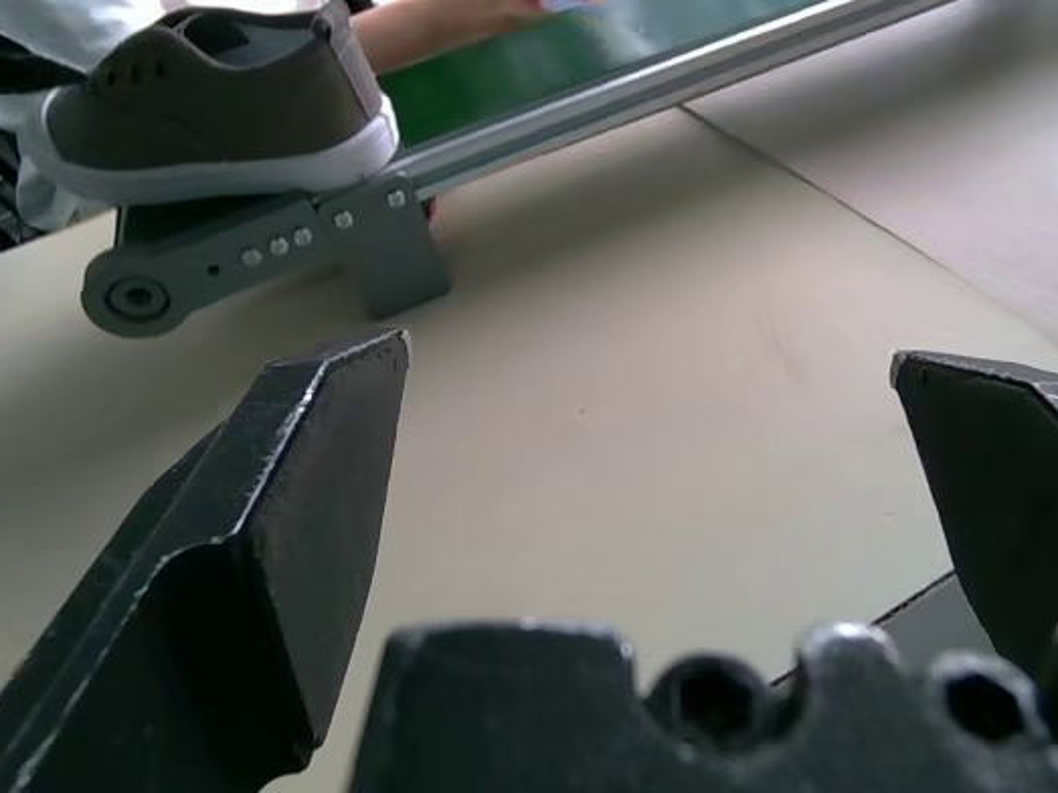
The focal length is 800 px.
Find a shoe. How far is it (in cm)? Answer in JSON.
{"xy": [217, 102], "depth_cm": 28.4}
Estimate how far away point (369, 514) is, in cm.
8.3
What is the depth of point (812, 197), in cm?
35.9
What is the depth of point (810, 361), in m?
0.28
